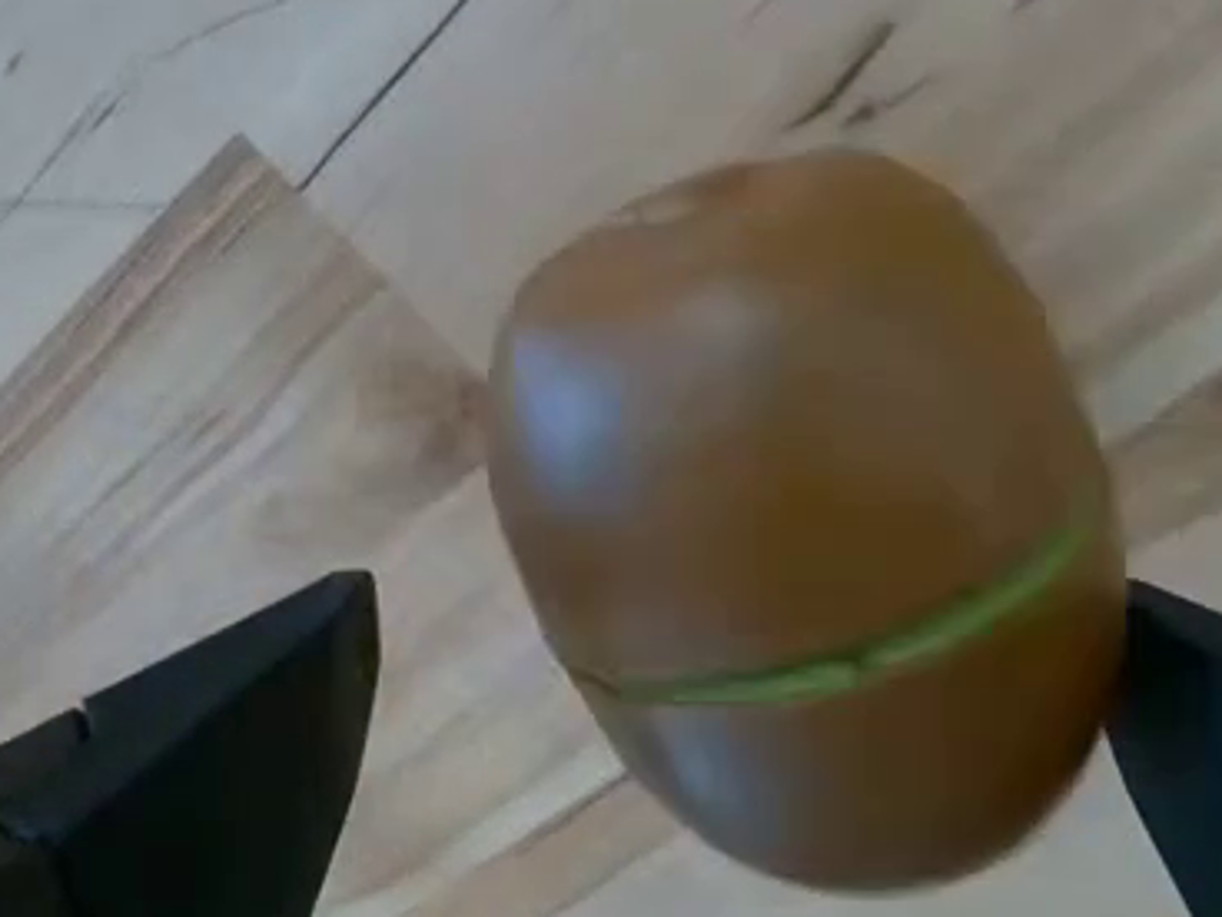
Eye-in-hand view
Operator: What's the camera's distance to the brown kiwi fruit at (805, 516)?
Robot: ~8.3 cm
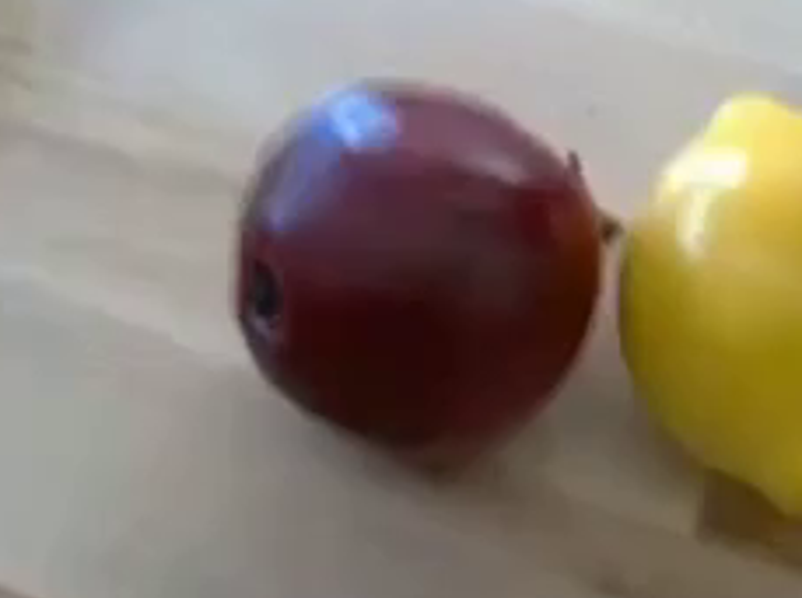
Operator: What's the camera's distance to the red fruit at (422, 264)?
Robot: ~13.6 cm
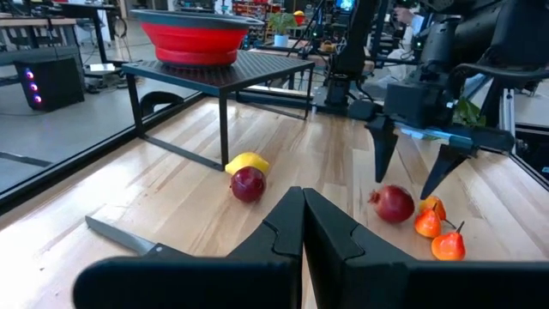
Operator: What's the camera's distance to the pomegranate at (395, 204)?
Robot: ~35.3 cm
